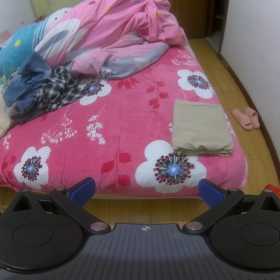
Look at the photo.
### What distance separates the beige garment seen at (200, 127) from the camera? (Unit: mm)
556 millimetres.

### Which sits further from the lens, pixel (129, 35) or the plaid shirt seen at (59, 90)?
Pixel (129, 35).

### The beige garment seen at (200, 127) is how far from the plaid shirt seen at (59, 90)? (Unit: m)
0.719 metres.

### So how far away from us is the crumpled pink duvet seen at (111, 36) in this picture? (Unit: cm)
84.0 centimetres.

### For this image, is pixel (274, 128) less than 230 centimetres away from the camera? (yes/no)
Yes.

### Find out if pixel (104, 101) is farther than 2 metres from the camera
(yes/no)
No.

